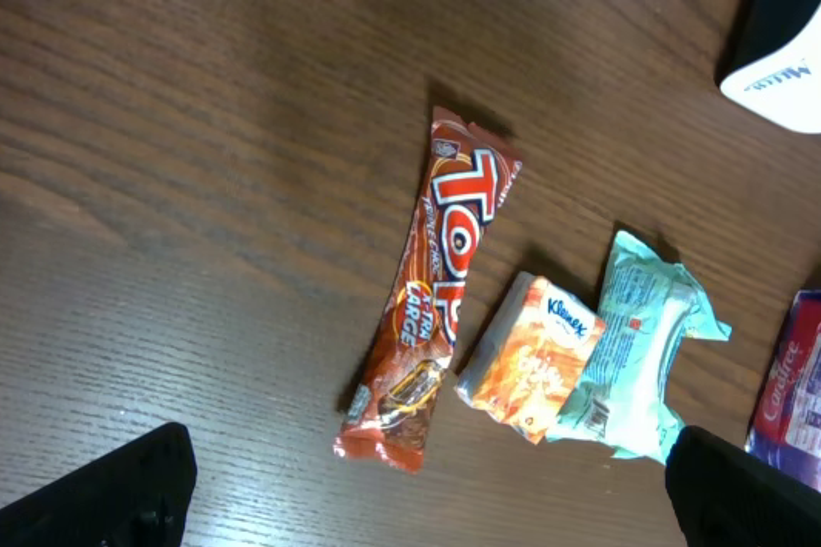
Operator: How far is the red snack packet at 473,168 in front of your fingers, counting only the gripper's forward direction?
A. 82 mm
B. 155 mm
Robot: B
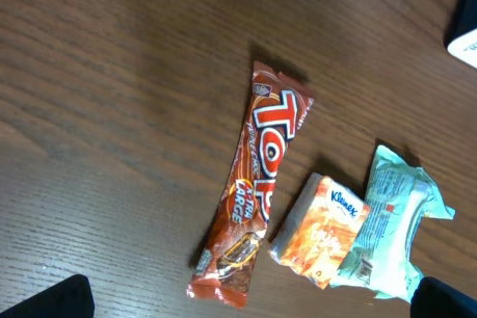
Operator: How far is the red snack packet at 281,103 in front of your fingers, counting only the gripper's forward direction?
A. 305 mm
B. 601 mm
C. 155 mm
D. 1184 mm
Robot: C
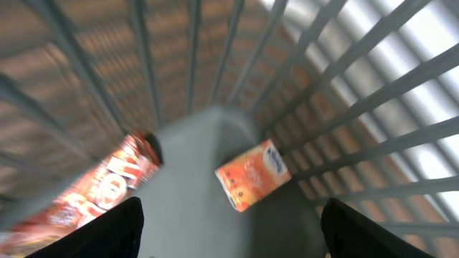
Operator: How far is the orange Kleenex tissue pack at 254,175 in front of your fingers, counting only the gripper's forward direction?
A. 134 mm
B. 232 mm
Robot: A
